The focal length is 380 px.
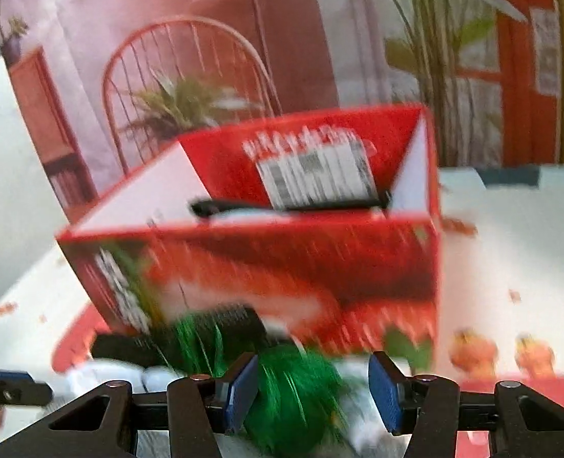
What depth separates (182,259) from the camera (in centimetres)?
25.7

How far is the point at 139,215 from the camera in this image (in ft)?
1.299

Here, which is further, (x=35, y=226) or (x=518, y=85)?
(x=35, y=226)

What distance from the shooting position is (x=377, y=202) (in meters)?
0.432

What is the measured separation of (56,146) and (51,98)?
141mm

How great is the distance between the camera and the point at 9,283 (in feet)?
3.706

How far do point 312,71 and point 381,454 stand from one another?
1.993 feet

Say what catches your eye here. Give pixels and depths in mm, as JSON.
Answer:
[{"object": "box", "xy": [280, 271], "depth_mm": 233}]

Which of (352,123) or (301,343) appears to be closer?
(301,343)

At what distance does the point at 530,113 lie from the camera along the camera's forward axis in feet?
1.753

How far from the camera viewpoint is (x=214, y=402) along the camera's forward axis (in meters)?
0.091

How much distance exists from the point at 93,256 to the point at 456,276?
31.9 centimetres

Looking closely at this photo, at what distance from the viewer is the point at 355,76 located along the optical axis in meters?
0.621

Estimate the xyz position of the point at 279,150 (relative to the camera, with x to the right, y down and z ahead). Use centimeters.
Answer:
(-0.4, -9.2, 44.2)

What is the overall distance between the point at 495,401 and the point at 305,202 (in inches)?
15.67

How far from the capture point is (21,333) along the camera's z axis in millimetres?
423

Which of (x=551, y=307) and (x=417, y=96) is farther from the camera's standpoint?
(x=417, y=96)

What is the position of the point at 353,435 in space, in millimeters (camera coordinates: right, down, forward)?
(40, 119, 197)
